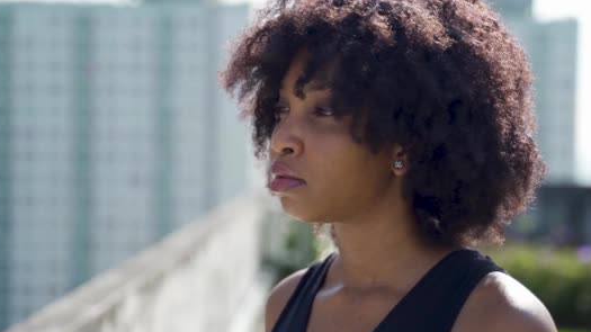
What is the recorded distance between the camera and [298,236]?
9.46 m

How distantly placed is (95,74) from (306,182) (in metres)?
22.8

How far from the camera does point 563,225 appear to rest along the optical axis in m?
11.1

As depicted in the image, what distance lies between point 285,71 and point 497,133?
0.48 meters

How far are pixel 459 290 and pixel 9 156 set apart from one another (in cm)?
2003

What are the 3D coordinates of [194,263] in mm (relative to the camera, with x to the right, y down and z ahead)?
(-583, 564, 5554)

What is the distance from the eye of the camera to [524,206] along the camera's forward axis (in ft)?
6.89

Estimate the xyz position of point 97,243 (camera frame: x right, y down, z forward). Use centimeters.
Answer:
(-441, 173, 2148)

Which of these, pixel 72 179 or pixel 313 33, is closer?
pixel 313 33

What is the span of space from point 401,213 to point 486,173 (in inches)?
7.6

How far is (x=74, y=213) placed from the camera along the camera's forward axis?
72.7ft

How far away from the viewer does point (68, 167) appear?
2384cm

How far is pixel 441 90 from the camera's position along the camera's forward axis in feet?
6.21

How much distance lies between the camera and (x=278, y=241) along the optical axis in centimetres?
987

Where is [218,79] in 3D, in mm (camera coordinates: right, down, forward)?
(-186, -210, 2344)

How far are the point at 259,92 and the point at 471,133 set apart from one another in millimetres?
567

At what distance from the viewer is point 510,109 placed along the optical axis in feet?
6.43

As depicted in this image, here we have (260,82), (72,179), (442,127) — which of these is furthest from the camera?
(72,179)

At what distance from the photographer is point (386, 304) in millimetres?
1932

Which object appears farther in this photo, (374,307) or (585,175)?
(585,175)

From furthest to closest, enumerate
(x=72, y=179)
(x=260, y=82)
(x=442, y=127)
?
(x=72, y=179) → (x=260, y=82) → (x=442, y=127)

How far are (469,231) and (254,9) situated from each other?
75cm
